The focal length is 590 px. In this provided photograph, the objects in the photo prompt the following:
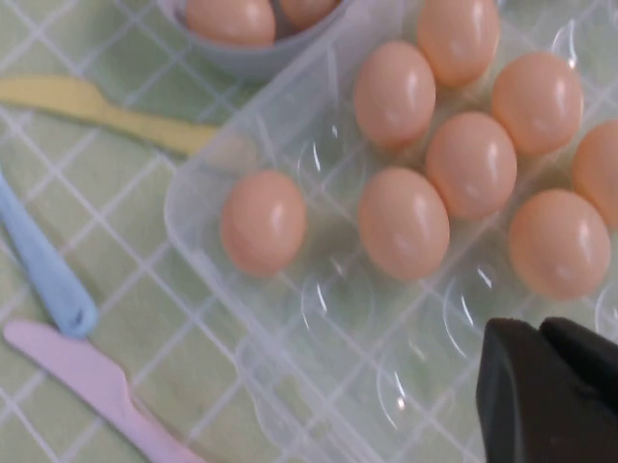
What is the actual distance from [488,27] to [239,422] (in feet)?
0.758

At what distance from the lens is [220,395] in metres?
0.299

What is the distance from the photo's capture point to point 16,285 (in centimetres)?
32.8

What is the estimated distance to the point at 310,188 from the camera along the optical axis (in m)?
0.322

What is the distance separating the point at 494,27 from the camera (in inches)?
11.57

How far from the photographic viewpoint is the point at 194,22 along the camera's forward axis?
0.317 m

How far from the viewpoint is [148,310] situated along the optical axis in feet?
1.035

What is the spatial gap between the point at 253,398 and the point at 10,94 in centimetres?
23.7

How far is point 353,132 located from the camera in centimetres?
32.7

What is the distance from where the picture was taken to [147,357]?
0.309 meters

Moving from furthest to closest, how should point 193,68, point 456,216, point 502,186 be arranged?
point 193,68, point 456,216, point 502,186

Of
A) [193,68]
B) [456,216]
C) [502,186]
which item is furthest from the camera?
[193,68]

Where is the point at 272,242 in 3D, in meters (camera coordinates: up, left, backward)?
(-0.003, 0.018, -0.277)

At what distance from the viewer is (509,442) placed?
9.8 cm

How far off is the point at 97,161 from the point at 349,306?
16.9cm

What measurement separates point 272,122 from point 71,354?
0.160 m

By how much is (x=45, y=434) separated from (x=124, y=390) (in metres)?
0.047

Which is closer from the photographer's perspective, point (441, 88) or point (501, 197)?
point (501, 197)

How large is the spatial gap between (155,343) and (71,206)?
9.5 cm

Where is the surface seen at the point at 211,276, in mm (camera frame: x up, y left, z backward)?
(-18, 44, -263)

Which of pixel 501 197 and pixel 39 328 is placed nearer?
pixel 501 197

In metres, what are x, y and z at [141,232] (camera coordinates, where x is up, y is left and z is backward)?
(0.002, 0.094, -0.328)

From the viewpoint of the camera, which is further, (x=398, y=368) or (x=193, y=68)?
(x=193, y=68)
